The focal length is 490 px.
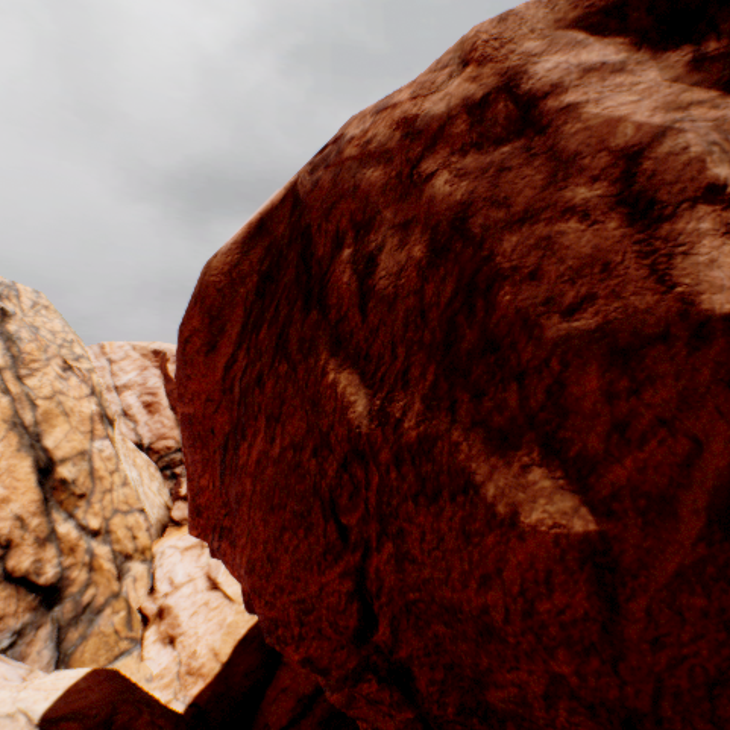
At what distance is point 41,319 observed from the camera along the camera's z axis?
28.4m

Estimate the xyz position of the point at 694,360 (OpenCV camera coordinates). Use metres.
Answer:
(2.23, -0.03, 3.13)

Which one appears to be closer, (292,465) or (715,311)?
(715,311)

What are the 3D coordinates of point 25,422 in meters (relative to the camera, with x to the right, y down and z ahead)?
(-14.70, 2.48, 22.38)

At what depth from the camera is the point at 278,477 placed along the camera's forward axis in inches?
239

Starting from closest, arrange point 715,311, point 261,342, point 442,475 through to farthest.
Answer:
point 715,311 → point 442,475 → point 261,342

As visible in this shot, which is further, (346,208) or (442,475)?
(346,208)

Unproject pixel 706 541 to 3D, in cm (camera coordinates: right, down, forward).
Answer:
(227, 116, 307)

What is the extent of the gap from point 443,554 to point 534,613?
88cm

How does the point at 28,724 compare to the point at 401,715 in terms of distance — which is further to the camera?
the point at 28,724

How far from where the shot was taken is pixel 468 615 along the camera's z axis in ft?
13.9

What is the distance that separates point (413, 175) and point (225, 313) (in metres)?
3.47

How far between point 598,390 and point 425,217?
253 cm

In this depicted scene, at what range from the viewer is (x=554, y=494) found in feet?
11.6

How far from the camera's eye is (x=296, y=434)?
18.8 feet

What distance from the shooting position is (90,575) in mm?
22956

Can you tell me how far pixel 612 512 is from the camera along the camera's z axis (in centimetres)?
334

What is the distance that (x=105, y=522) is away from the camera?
2467 cm

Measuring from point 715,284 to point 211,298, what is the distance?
241 inches

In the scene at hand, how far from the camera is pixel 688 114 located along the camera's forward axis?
3698mm

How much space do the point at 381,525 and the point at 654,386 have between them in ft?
9.36

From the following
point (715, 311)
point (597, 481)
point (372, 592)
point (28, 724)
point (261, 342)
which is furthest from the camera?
point (28, 724)

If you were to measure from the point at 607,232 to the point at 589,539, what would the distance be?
233 cm
